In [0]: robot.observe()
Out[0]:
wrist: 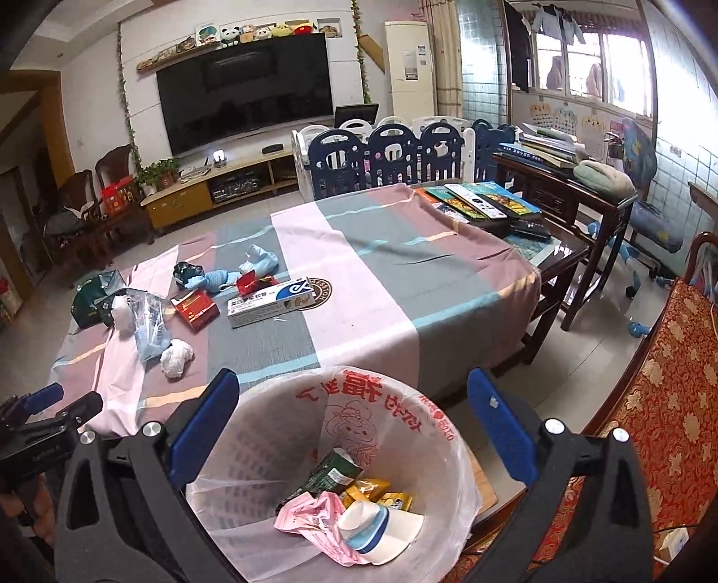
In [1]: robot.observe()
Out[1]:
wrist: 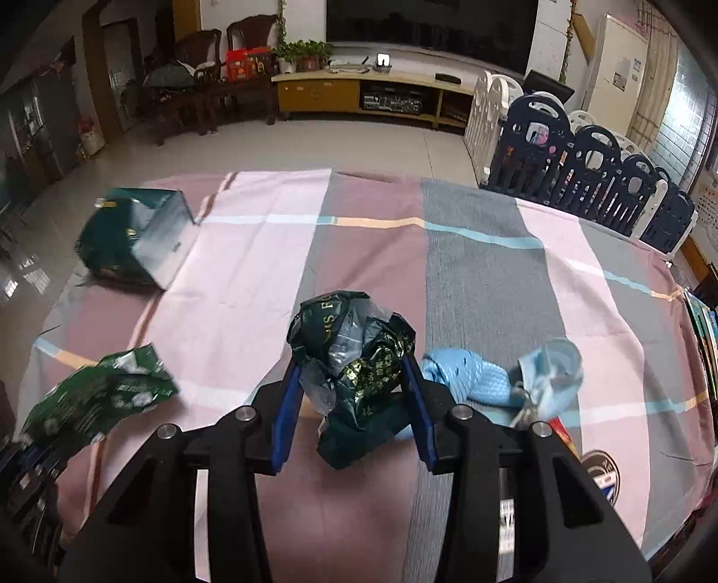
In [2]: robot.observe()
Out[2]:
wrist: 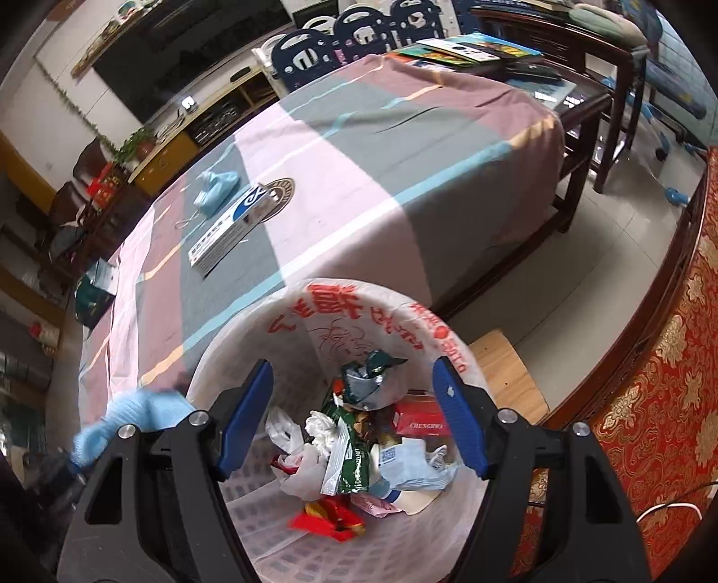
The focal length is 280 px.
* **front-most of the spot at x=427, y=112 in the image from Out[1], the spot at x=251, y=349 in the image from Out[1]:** The spot at x=251, y=349 in the image from Out[1]
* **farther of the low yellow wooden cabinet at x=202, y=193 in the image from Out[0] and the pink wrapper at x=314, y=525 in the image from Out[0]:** The low yellow wooden cabinet
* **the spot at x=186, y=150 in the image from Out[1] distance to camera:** 1.66m
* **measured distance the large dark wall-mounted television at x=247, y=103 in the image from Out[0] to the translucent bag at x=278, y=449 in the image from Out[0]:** 2.80m
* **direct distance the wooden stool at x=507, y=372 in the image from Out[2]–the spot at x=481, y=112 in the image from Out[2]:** 0.38m
